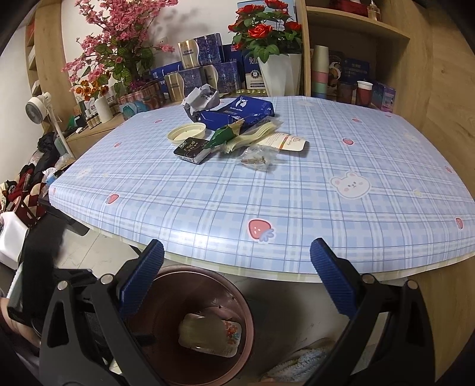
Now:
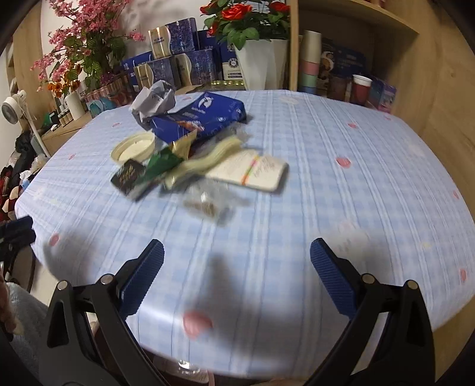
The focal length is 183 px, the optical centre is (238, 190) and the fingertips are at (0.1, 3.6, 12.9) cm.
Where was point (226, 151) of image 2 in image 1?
[266, 131]
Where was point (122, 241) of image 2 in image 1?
[191, 187]
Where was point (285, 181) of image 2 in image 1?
[308, 150]
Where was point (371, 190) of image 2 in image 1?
[369, 157]
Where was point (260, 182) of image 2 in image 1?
[292, 147]
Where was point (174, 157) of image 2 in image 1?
[232, 132]
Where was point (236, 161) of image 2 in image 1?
[273, 138]
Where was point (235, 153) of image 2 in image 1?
[271, 133]
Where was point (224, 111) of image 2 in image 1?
[257, 109]
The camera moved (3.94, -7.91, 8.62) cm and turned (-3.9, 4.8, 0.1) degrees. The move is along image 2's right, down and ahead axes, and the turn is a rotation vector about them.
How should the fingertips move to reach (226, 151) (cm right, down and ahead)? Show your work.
Same point in image 1: (266, 131)
Lens distortion: too large to triangulate
Estimated depth: about 22.7 cm
Right of the camera = (x - centre x) * depth / focal length = (226 - 238) * 22.7 / 183 = -1.5 cm
Down from the camera = (y - centre y) * depth / focal length = (151 - 190) * 22.7 / 183 = -4.8 cm
Offset = (right, down, depth) - fingertips = (-1.5, -4.8, 22.7) - (0.1, 3.6, 12.9) = (-1.6, -8.4, 9.8) cm
Is that point where the fingertips would close? no
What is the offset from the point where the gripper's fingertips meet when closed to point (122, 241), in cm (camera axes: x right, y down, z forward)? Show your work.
Same point in image 1: (191, 187)
Lens distortion: too large to triangulate
Estimated depth: about 16.9 cm
Right of the camera: about -13.0 cm
Down from the camera: about 5.8 cm
Offset = (right, down, depth) - fingertips = (-13.0, 5.8, 16.9) - (0.1, 3.6, 12.9) = (-13.1, 2.2, 4.0) cm
Is that point where the fingertips would close? no
